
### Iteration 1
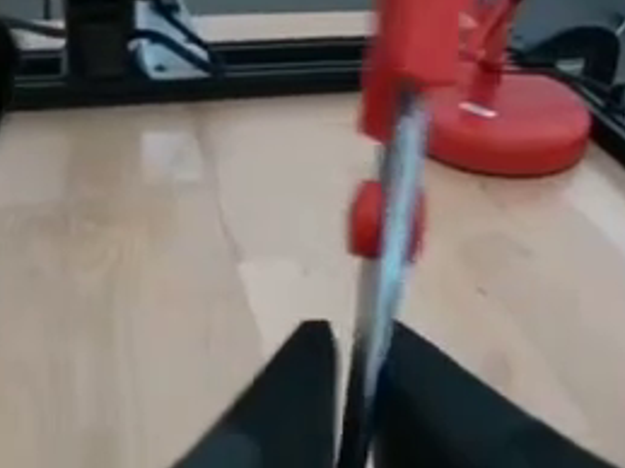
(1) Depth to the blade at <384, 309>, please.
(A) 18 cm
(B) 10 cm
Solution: B
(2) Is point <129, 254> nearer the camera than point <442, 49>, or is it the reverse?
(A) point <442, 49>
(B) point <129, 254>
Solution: A
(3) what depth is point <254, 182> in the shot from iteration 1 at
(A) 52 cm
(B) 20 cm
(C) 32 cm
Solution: A

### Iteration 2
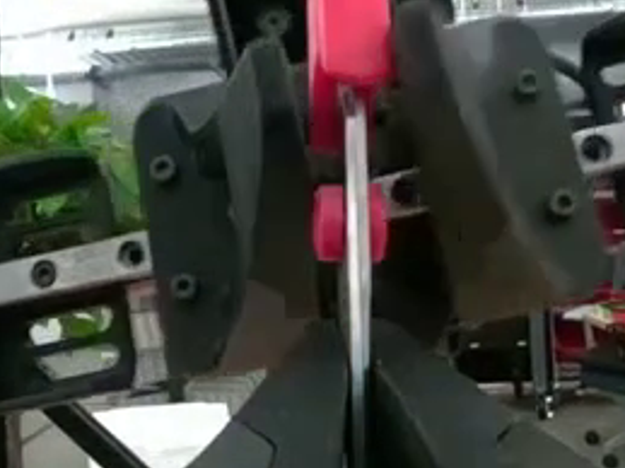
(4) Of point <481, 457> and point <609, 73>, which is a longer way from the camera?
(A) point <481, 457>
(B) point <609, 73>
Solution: B
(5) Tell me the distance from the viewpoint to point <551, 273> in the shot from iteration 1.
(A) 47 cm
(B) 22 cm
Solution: A
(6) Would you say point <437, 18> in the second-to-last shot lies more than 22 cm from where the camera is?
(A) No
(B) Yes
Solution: A

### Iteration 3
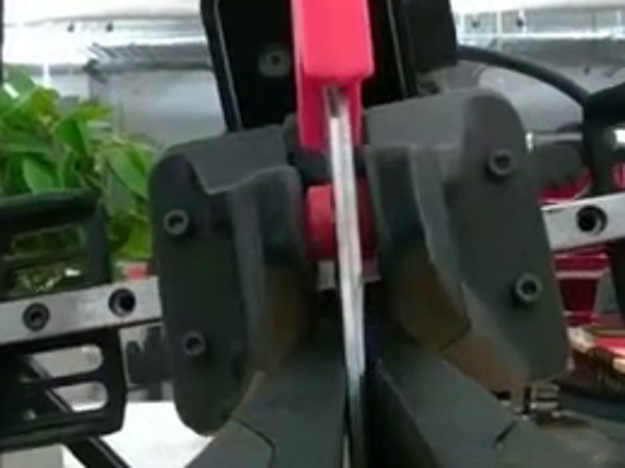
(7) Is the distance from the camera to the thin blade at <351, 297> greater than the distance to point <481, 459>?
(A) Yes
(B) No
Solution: A
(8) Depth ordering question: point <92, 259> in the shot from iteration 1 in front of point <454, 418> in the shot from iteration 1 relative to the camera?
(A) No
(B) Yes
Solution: A
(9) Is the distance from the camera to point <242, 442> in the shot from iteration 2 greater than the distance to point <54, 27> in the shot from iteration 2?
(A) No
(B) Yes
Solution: A
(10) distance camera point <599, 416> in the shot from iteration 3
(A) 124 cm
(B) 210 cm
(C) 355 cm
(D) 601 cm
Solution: C
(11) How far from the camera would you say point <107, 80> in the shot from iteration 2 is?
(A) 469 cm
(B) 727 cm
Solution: A
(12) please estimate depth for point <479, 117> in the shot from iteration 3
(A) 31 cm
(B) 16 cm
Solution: B
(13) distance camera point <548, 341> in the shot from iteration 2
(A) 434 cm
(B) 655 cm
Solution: A
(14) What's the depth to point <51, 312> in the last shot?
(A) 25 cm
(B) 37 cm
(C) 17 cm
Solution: C
